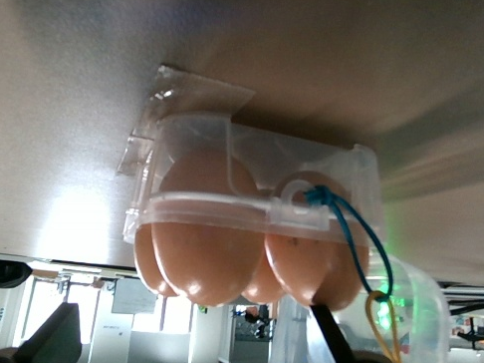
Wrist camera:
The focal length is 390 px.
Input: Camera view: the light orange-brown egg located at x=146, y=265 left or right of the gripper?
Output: left
